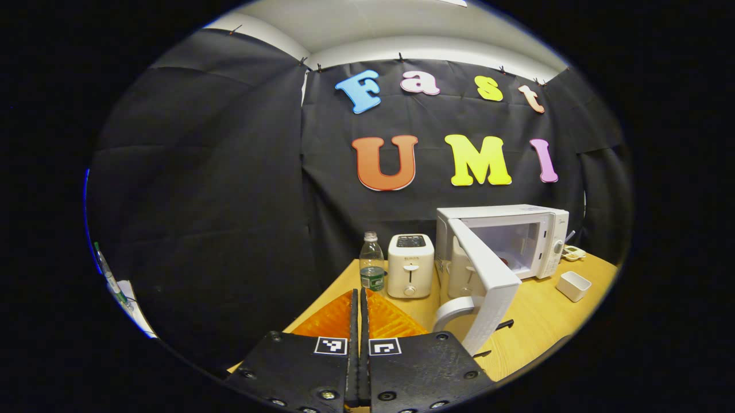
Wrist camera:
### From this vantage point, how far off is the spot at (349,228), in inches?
32.4

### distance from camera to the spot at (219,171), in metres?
0.474

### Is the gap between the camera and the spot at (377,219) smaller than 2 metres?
yep

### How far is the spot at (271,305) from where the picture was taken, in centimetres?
60.0

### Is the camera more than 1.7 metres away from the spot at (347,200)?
nope

